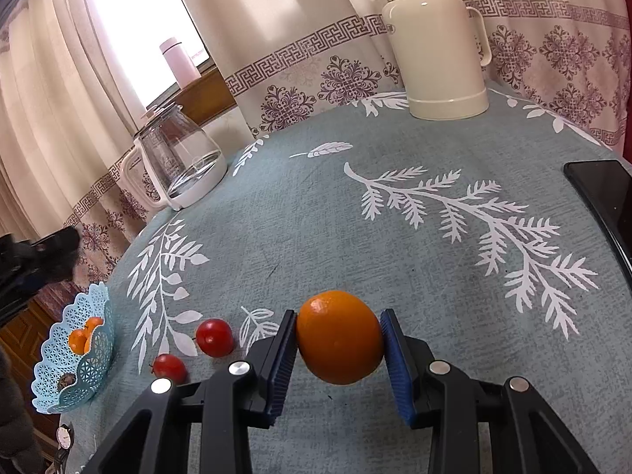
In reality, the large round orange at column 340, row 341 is three centimetres wide.
